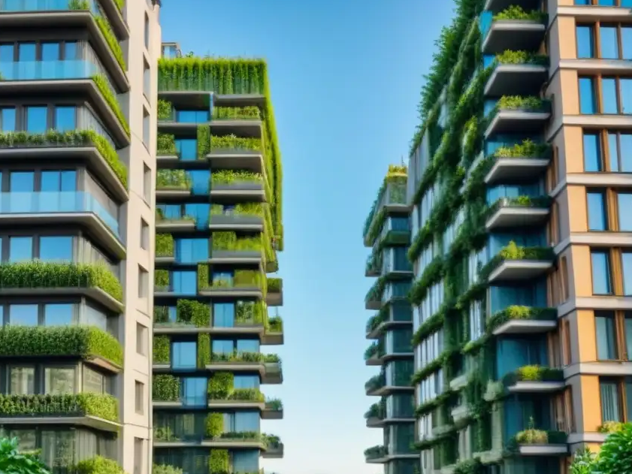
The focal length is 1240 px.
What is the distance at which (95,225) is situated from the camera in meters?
51.6

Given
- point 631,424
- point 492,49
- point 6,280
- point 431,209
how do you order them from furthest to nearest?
point 431,209 → point 492,49 → point 6,280 → point 631,424

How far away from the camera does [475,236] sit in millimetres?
60766

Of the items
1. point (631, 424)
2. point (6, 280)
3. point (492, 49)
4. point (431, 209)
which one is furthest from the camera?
point (431, 209)

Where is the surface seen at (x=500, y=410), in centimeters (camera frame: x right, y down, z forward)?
(837, 790, 5657)

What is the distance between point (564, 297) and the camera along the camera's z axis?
54.1m

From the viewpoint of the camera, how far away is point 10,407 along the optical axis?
49362 millimetres

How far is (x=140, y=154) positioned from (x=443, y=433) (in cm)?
2417

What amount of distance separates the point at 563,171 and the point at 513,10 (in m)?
8.37

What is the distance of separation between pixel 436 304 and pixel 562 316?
20663 millimetres

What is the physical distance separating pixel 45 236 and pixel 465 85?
25326mm

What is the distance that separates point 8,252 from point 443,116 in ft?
97.8

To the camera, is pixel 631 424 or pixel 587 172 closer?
pixel 631 424

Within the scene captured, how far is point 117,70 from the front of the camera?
185 ft

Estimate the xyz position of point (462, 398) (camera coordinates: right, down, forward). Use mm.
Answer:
(7756, 8552, 65810)

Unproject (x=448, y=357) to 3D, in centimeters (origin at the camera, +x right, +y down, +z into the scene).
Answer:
(727, 665, 6832)

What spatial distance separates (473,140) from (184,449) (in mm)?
30071

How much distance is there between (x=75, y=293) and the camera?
50869mm

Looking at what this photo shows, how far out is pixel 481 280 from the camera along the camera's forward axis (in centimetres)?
5929

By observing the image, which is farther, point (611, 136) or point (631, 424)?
point (611, 136)

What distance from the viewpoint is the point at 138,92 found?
6056 cm

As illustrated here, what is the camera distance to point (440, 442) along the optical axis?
7348cm

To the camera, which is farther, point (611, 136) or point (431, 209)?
point (431, 209)
